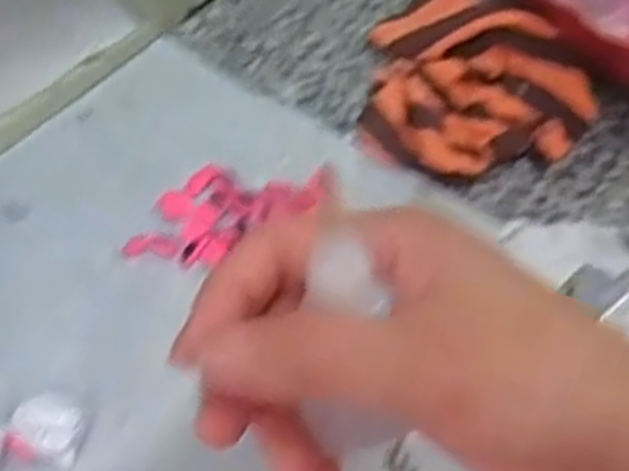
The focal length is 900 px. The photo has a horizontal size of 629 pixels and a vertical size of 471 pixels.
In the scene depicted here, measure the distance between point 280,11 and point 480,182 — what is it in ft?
0.466

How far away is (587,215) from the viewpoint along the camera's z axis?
1.304 feet

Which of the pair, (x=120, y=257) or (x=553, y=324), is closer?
(x=553, y=324)

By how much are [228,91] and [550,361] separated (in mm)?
256

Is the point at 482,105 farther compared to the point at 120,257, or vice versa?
the point at 482,105

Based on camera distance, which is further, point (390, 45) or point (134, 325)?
point (390, 45)

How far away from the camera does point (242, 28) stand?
0.454 meters

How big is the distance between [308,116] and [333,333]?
219mm

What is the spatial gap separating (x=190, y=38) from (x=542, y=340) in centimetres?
29.1

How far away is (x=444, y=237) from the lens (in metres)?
0.237

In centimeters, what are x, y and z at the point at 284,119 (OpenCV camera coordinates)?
(-1.4, -5.4, 42.2)

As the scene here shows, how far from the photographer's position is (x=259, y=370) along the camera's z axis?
22.0 cm

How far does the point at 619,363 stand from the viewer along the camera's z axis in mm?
220

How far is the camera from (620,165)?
1.361ft

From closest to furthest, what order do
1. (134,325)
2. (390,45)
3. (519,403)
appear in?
(519,403) < (134,325) < (390,45)

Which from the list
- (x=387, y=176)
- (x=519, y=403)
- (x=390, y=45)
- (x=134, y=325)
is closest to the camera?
(x=519, y=403)

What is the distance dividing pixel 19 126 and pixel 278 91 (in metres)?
0.122

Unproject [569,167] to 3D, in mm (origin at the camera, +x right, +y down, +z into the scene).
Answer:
(114, -30, 412)

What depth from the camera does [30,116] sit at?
1.335ft

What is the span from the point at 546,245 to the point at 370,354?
0.185m

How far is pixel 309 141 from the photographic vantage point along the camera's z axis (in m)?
0.415

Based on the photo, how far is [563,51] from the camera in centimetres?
41.8

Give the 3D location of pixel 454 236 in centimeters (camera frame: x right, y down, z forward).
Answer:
(3.6, 0.0, 23.8)
